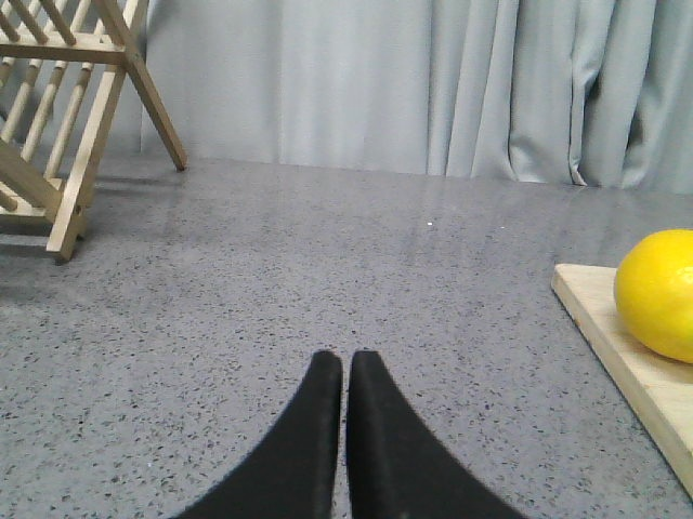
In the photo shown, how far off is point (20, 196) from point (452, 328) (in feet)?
0.96

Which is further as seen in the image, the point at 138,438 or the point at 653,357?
the point at 653,357

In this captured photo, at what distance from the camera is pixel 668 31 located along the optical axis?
0.64 meters

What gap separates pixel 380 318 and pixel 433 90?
425 millimetres

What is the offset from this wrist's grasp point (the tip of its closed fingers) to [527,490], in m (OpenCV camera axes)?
(0.073, 0.069, 0.100)

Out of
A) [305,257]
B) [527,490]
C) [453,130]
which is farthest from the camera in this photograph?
[453,130]

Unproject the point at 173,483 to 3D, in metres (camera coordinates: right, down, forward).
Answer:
(-0.067, 0.095, 0.208)

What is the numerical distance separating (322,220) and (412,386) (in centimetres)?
25.5

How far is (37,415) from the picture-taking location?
23.9 centimetres

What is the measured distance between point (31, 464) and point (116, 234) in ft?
0.83

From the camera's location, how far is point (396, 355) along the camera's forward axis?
301 millimetres

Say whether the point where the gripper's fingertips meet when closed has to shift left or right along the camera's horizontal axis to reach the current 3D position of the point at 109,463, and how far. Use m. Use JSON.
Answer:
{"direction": "left", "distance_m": 0.095}

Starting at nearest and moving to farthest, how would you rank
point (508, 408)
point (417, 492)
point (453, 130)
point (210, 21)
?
point (417, 492), point (508, 408), point (210, 21), point (453, 130)

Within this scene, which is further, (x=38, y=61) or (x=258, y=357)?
(x=38, y=61)

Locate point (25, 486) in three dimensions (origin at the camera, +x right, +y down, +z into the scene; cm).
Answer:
(-12.1, 9.4, 20.3)

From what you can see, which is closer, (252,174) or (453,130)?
(252,174)

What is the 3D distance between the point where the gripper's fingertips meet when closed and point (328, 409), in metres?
0.03

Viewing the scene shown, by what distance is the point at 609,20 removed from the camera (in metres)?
0.61

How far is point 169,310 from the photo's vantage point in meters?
0.33

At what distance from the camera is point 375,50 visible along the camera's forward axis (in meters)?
0.65

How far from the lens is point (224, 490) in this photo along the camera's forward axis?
0.07 m

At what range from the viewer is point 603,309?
0.33 metres

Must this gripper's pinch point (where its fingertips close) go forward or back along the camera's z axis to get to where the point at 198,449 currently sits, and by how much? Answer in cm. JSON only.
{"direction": "forward", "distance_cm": 11.0}

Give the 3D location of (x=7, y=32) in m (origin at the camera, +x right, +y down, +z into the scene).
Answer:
(-0.267, -0.161, 0.423)

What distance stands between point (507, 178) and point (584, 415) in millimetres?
482

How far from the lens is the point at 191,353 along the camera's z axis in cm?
29.0

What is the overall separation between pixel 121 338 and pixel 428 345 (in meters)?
0.17
